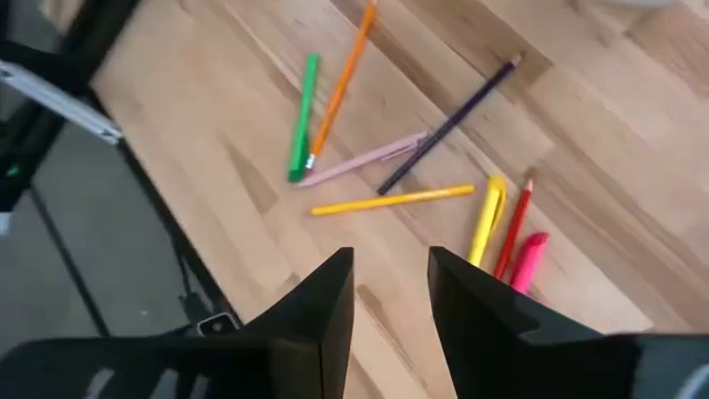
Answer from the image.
Prompt: From the camera's perspective, if the gripper moves sideways to knock the thin red pencil at (523,203) aside, is the gripper side farthest from the thin red pencil at (523,203) its left or right?
A. left
B. right
Response: A.

Prompt: Would swinging the camera right bring the thin red pencil at (523,203) closer to the middle of the image?
A. yes
B. no
Response: A.

